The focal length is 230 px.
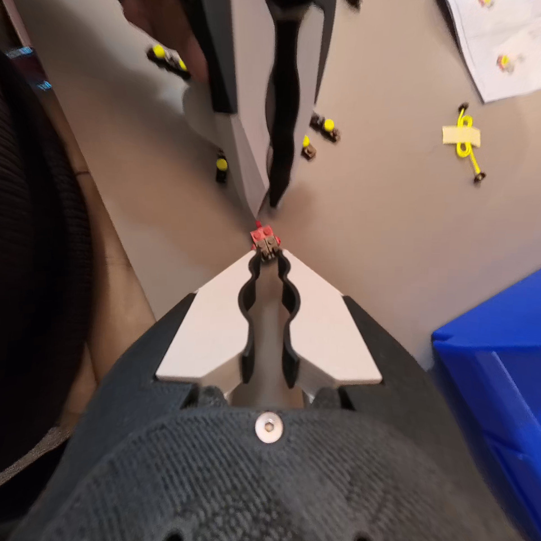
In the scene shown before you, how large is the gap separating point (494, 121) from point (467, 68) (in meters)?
0.057

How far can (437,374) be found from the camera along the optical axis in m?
0.172

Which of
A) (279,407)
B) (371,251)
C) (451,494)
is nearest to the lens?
(451,494)

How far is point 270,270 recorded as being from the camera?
175 mm

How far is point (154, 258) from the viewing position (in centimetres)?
17.0

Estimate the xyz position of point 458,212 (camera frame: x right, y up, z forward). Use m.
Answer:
(0.159, 0.049, 0.192)

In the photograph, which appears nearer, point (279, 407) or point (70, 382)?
point (279, 407)

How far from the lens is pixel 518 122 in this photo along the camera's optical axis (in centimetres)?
20.7

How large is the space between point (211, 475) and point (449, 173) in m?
0.257

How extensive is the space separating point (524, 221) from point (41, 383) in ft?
1.353

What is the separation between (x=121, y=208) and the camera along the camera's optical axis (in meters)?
0.174

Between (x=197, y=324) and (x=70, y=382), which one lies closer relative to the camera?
(x=197, y=324)

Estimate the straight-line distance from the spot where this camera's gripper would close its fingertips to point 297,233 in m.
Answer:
0.038

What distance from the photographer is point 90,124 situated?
0.594 ft

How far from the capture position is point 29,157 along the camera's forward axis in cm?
16.0

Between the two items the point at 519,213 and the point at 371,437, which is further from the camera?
the point at 519,213

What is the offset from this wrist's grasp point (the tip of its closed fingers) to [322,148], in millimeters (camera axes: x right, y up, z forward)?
(44, 88, 39)

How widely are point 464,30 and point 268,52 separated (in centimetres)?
24.9

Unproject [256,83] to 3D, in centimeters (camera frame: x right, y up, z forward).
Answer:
(-0.6, 8.3, 10.1)

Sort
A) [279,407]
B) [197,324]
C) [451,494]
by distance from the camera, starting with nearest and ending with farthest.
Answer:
[451,494] < [197,324] < [279,407]

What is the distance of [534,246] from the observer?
0.627ft

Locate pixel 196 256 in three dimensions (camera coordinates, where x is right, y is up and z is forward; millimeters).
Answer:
(-57, 11, 173)

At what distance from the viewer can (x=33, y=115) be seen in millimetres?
171

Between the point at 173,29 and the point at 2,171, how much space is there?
11.5 cm

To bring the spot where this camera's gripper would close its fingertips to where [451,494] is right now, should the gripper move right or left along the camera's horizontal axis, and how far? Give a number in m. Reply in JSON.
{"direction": "right", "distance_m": 0.033}

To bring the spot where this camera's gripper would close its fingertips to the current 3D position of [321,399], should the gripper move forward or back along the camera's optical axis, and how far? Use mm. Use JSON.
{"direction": "back", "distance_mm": 95}

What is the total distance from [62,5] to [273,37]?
0.238 m
